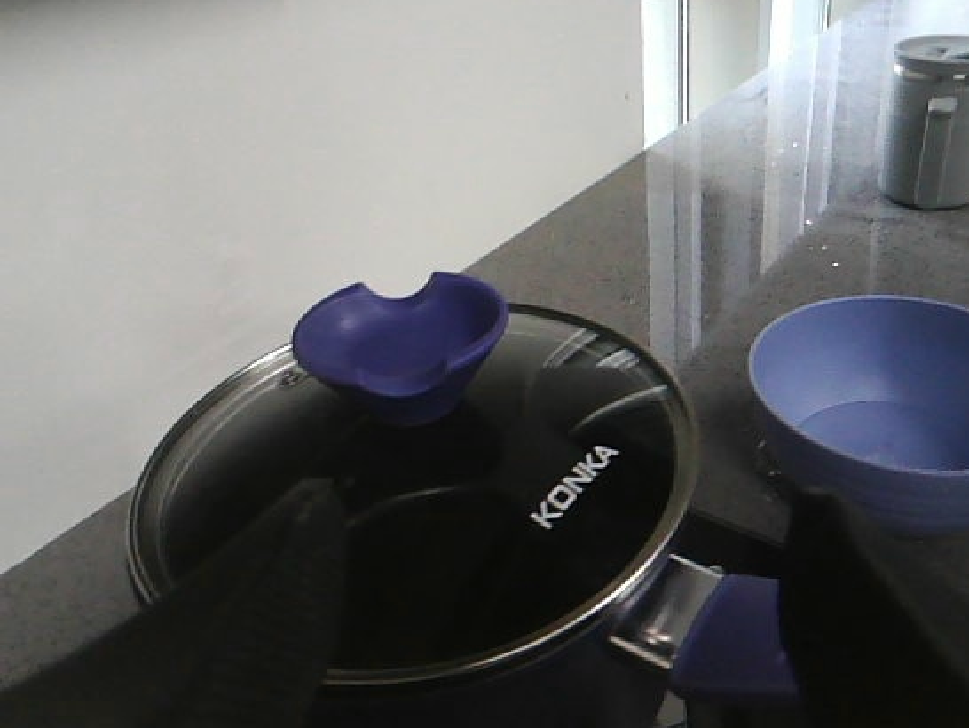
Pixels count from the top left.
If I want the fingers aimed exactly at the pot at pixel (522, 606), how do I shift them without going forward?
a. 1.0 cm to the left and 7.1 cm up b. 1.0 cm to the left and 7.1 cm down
b
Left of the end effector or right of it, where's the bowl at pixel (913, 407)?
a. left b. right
b
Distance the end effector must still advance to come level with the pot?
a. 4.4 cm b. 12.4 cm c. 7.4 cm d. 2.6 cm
c
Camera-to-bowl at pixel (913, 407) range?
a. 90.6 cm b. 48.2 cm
b
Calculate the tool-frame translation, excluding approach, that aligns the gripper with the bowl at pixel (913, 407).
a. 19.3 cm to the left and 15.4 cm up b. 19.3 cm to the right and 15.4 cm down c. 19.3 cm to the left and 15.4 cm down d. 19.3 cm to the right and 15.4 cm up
b
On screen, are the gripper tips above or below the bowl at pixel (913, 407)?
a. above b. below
b
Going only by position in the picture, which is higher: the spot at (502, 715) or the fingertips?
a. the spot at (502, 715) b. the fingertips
b
